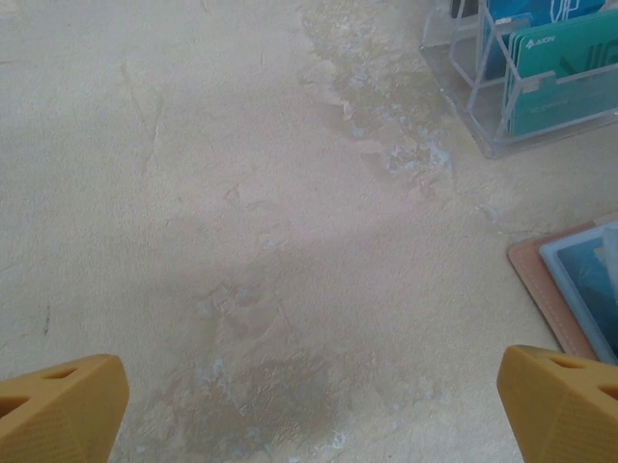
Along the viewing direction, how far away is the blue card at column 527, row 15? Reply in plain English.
Along the camera's viewing axis, the blue card at column 527, row 15 is 21.4 centimetres out.
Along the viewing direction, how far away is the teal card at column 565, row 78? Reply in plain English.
Along the camera's viewing axis, the teal card at column 565, row 78 is 20.5 centimetres out.
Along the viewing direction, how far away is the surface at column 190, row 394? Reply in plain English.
Along the camera's viewing axis, the surface at column 190, row 394 is 16.7 centimetres out.
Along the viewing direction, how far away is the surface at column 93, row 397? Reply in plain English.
Along the camera's viewing axis, the surface at column 93, row 397 is 8.2 centimetres out.
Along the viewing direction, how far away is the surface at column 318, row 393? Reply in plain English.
Along the camera's viewing axis, the surface at column 318, row 393 is 17.2 centimetres out.
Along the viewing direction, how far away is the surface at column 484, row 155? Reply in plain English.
Along the camera's viewing axis, the surface at column 484, row 155 is 22.9 centimetres out.
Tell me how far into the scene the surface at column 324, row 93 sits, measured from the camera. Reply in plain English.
The camera sees the surface at column 324, row 93 at a depth of 23.9 centimetres.
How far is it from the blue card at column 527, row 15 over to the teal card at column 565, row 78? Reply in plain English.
Going straight from the blue card at column 527, row 15 to the teal card at column 565, row 78 covers 4.3 centimetres.
